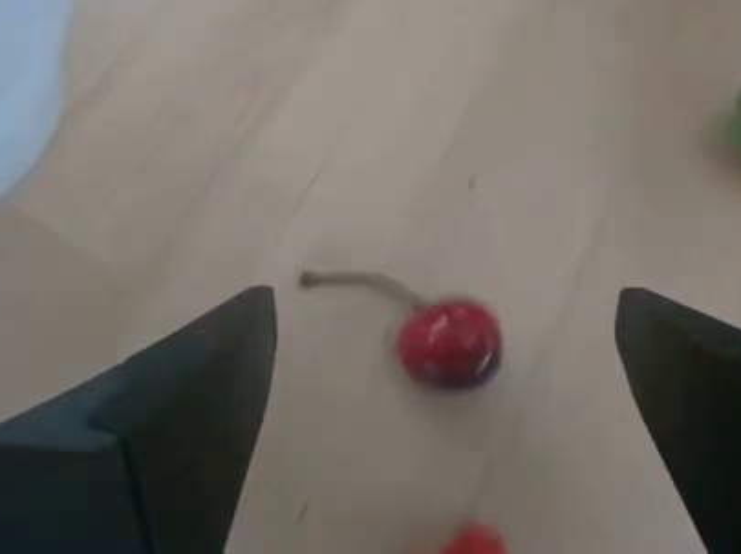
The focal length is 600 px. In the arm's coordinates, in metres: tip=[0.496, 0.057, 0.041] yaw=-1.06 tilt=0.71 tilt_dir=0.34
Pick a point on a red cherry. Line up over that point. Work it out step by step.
Red cherry: pixel (449, 344)
Going straight down, the gripper lands at: (401, 356)
Gap right in the picture: about 0.010 m
Gap up in the picture: about 0.002 m
Picture right, in the arm's axes = (cos(yaw), sin(yaw)) = (cos(-1.06), sin(-1.06)) = (0.489, -0.872)
Picture up, in the arm's axes = (-sin(yaw), cos(yaw)) = (0.872, 0.489)
Move = gap right * picture right + gap up * picture up = 0.010 * (0.489, -0.872) + 0.002 * (0.872, 0.489) = (0.007, -0.008) m
Goal = tip + move = (0.496, 0.057) + (0.007, -0.008) = (0.503, 0.049) m
Length of the move = sqrt(0.007^2 + (-0.008)^2) = 0.011 m
Lined up before moving (within 0.02 m)? 0.011 < 0.02, so yes
